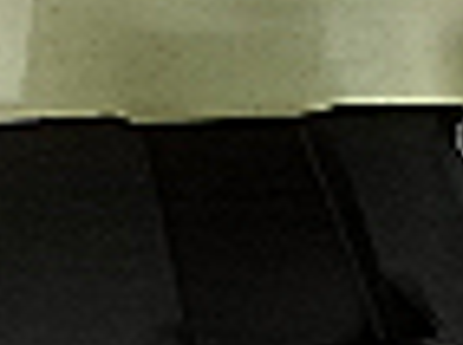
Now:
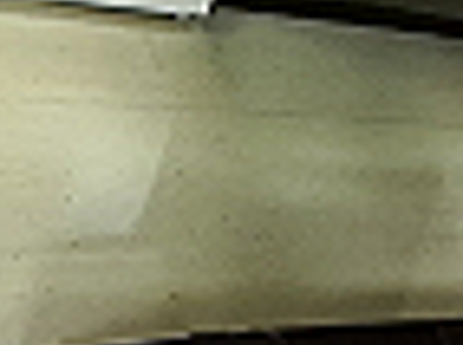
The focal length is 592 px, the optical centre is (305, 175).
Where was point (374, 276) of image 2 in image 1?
[252, 98]
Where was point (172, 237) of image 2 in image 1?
[38, 61]
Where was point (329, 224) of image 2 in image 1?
[204, 49]
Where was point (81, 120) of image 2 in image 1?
out of view
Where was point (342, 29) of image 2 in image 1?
out of view
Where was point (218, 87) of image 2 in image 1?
out of view
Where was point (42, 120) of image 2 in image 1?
out of view
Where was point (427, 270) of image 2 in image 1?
[303, 92]
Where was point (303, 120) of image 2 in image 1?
out of view
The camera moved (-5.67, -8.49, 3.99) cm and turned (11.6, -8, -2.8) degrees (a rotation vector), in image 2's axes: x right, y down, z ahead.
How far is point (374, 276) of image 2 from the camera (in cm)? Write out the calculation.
In image 1: (252, 98)
Lens distortion: small
Corrected for the turn = (252, 98) rotated by (-11.6, 8, 2.8) degrees = (336, 218)
Disparity in y = 218 − 276 = -58 px
Pixels from centre = 218 − 175 = 43 px
Depth = (focal length × move down − pixels from centre × move ahead) / disparity = (592 × (-8.49) − 43 × 3.99) / (-58) = (-5026.08 − 171.57) / (-58) = -5197.65 / (-58) = 89.6 cm
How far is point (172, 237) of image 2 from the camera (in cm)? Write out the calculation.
In image 1: (38, 61)
Lens distortion: small
Corrected for the turn = (38, 61) rotated by (-11.6, 8, 2.8) degrees = (139, 175)
Disparity in y = 175 − 237 = -62 px
Pixels from centre = 175 − 175 = 0 px
Depth = (focal length × move down − pixels from centre × move ahead) / disparity = (592 × (-8.49) − 0 × 3.99) / (-62) = (-5026.08 − 0) / (-62) = -5026.08 / (-62) = 81.1 cm
